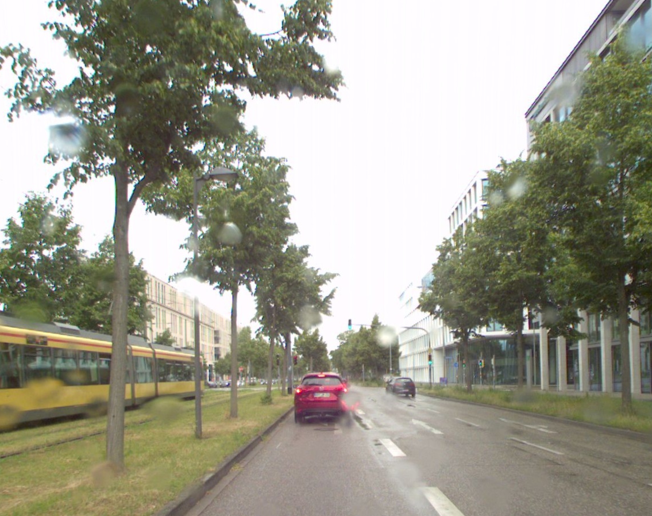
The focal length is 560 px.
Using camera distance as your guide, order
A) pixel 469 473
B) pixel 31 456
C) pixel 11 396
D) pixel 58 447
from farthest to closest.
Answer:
pixel 11 396
pixel 58 447
pixel 31 456
pixel 469 473

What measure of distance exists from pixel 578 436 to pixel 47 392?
1545 centimetres

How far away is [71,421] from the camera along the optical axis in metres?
18.5

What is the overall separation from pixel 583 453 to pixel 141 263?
3257cm

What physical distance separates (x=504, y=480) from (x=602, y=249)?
45.6ft

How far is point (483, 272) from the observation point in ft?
98.6

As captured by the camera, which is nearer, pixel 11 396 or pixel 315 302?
pixel 11 396

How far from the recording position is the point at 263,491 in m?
6.82

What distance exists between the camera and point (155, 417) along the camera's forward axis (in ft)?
65.4

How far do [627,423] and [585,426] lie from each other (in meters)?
1.49

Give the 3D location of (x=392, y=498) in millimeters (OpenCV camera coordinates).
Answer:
(819, 2894, 6431)

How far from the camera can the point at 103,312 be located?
35.7 meters

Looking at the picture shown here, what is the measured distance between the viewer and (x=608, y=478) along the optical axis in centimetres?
751

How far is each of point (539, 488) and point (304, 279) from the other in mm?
19097

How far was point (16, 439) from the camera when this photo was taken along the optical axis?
1325 centimetres

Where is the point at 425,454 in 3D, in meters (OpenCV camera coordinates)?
(1.91, 3.67, 10.16)

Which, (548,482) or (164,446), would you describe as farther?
(164,446)

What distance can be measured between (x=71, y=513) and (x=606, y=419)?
1493cm

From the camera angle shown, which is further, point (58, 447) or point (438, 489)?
point (58, 447)

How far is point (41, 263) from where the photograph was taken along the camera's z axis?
2921 centimetres

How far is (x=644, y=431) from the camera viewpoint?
12.9m

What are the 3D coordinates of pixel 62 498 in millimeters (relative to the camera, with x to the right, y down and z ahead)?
(-3004, 2664, 5908)

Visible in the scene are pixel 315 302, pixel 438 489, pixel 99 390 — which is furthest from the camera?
pixel 315 302
